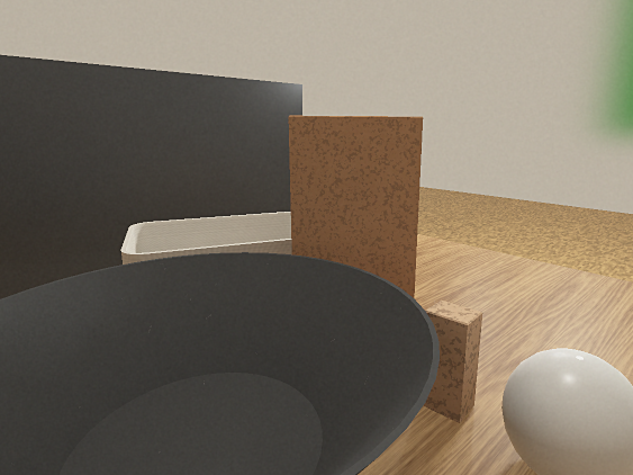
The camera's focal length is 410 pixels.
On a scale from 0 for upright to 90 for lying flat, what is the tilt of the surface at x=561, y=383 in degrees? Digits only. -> 54
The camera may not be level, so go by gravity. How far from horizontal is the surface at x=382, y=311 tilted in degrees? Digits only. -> 53
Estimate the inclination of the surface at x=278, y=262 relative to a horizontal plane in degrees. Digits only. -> 55
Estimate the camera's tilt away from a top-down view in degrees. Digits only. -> 75
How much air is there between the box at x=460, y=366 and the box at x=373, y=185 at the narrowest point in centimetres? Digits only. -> 10
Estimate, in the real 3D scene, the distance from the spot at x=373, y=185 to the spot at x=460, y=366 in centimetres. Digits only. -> 17
